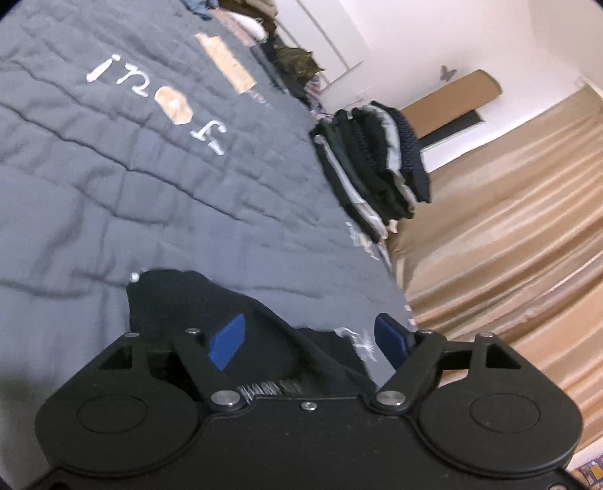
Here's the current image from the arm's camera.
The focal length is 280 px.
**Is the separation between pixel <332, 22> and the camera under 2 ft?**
No.

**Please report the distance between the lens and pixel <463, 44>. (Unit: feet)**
It's about 4.8 ft away.

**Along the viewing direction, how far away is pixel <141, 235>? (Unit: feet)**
The depth is 0.6 ft.

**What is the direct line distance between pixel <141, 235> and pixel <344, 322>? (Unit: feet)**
Straight line: 1.0 ft.

